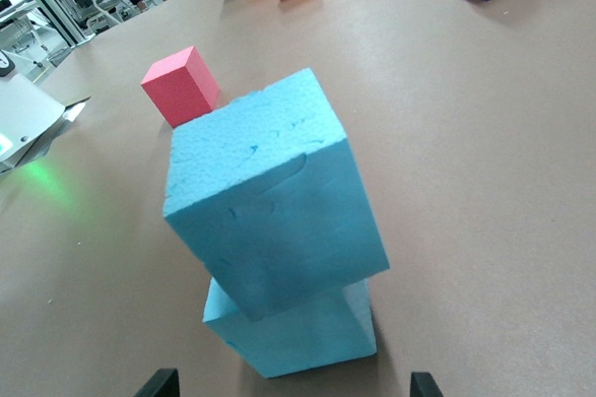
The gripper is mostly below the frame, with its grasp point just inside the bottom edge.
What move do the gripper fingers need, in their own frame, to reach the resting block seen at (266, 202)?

Left: 0.7 cm, up: 7.5 cm, back: 3.8 cm

